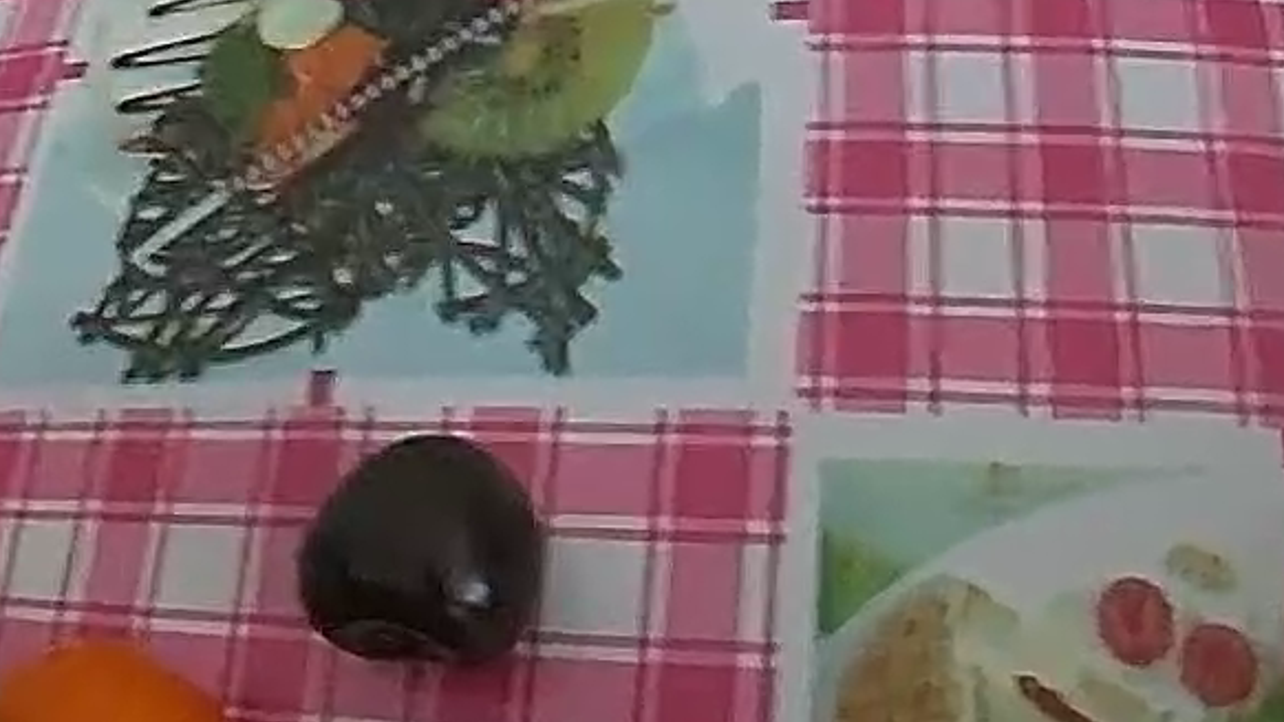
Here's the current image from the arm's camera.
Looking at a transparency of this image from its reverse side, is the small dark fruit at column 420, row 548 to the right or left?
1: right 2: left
1
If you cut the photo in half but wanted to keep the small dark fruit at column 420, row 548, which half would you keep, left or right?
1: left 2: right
1
